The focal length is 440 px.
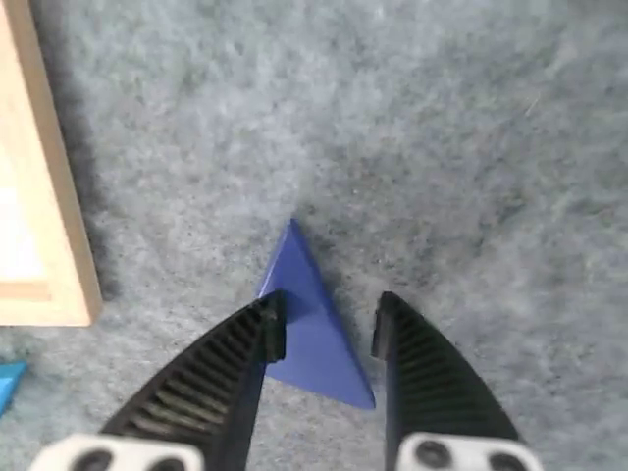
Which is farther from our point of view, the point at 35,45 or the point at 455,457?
the point at 35,45

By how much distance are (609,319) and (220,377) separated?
115mm

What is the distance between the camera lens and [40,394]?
0.491 ft

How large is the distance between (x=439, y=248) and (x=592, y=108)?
49 millimetres

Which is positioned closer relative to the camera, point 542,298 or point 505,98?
point 505,98

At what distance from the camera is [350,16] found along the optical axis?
9.8cm

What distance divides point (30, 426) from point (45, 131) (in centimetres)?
11.4

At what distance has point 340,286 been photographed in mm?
128

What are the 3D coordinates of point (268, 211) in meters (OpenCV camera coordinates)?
(-0.011, -0.005, 0.118)

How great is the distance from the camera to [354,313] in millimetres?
132

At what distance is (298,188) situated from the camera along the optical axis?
115 millimetres

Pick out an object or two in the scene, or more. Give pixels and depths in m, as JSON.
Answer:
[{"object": "dark blue triangle", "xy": [309, 324], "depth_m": 0.130}]

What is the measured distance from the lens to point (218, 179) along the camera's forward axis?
11.5cm

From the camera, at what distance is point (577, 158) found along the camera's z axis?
0.366ft

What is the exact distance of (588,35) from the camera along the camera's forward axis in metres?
0.100

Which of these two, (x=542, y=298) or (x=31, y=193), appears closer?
(x=31, y=193)

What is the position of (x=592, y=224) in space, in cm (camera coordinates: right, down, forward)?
(7.6, -0.2, 12.0)

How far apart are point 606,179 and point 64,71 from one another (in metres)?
0.135
